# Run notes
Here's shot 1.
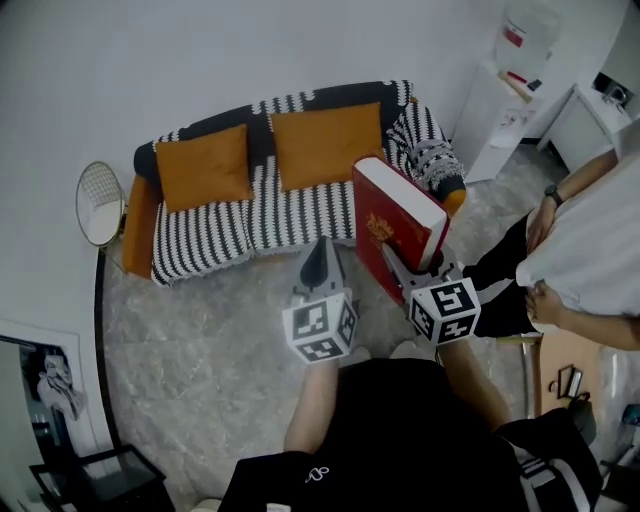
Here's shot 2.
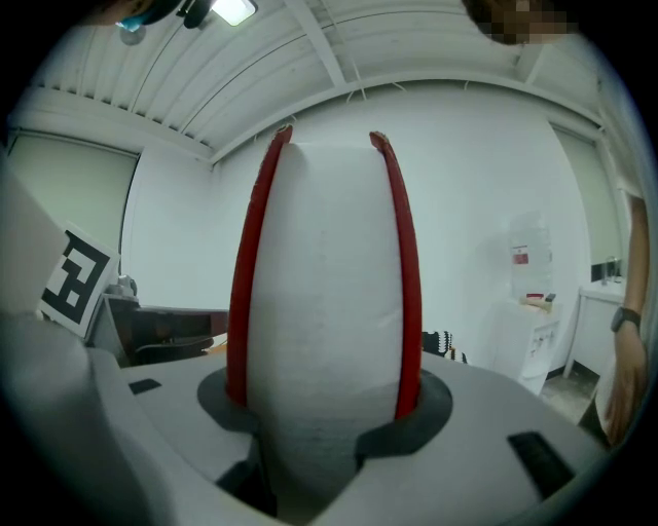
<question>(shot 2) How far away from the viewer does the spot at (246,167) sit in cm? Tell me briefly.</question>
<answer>148 centimeters or so.</answer>
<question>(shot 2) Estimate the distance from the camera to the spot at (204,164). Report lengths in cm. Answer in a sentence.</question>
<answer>It's 155 centimeters away.</answer>
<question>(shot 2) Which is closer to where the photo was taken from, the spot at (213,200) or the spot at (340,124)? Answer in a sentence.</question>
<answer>I'd say the spot at (340,124).</answer>
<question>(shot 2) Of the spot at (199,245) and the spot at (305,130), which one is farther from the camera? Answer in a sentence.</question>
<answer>The spot at (199,245) is further.</answer>
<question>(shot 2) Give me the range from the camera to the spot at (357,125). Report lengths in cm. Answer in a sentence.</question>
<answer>Its depth is about 104 centimeters.</answer>
